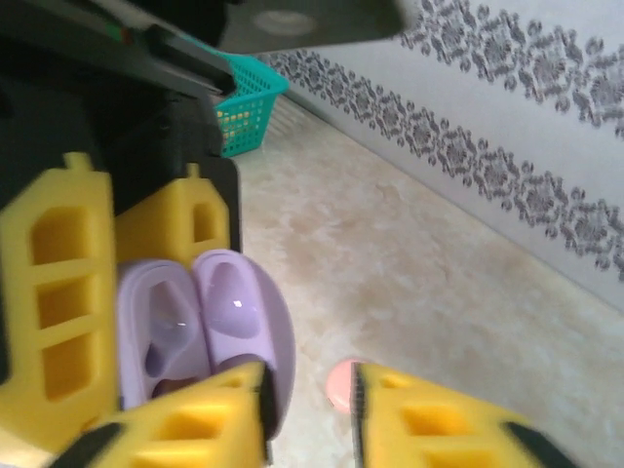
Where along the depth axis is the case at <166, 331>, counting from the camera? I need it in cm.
8.6 cm

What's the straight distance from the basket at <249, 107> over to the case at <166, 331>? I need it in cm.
48.3 cm

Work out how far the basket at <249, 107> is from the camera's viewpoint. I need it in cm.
52.3 cm

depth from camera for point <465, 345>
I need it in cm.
38.0 cm

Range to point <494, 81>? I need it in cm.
43.3 cm

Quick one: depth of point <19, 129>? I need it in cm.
6.0 cm

